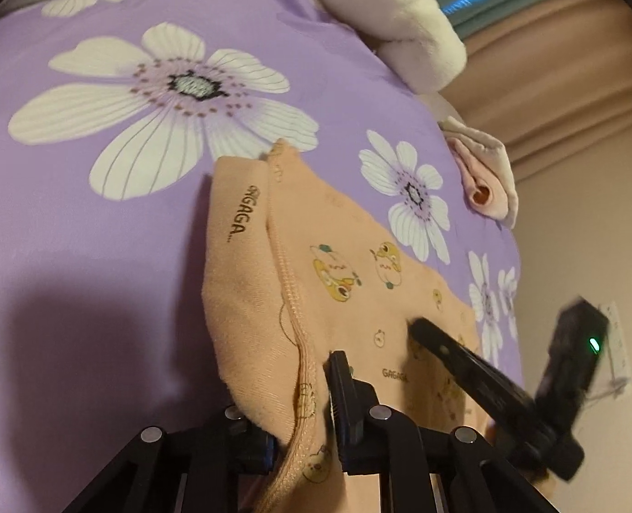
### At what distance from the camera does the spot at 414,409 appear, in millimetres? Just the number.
186

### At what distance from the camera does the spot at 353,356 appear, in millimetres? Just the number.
164

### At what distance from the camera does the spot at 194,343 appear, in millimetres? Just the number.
115

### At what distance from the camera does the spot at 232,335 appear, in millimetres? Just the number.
87

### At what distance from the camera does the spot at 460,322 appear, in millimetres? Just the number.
323

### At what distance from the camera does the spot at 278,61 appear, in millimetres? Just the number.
300

